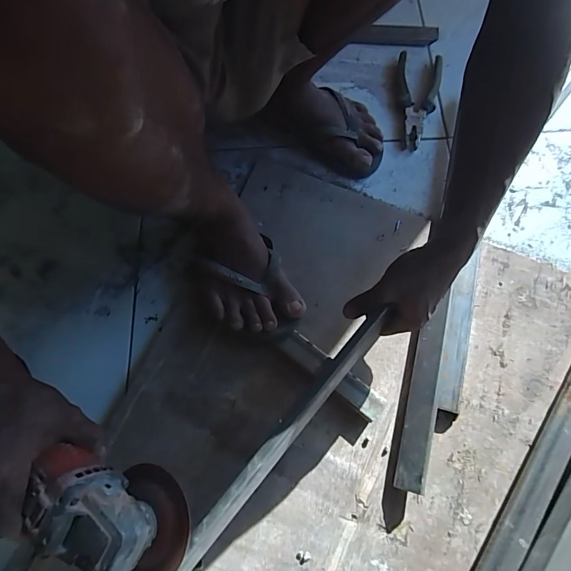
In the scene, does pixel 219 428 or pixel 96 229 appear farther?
pixel 96 229

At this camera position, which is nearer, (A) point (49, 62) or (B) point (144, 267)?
(A) point (49, 62)

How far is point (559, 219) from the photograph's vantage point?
1.977 feet

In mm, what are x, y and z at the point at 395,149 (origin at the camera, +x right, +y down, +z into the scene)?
(184, -227, 653)

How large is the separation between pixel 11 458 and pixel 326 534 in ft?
1.123

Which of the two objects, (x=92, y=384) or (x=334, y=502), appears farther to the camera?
(x=92, y=384)

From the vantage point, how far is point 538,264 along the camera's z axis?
57.4 centimetres

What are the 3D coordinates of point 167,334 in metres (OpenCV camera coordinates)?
(-0.161, 0.067, 0.534)

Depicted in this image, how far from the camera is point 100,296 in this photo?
1.879ft

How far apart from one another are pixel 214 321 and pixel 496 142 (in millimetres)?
389

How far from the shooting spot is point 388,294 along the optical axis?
16.50 inches

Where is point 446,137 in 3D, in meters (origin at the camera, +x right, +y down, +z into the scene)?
(0.268, -0.247, 0.650)

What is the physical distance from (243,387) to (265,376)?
0.032 m

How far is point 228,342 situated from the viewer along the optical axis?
0.529 metres

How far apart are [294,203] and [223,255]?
0.160 metres

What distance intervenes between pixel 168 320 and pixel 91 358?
0.117 meters

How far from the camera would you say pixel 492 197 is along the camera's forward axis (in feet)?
1.258

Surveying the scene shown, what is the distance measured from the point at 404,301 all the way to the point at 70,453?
0.355 m

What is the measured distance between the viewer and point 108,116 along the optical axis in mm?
194

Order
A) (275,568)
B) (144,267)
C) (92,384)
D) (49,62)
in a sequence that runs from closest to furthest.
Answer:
1. (49,62)
2. (275,568)
3. (92,384)
4. (144,267)

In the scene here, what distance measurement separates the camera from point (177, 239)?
58.3 centimetres

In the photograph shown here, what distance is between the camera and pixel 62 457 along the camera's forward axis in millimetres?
344

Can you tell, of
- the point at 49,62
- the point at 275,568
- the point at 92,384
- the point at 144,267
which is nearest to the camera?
the point at 49,62
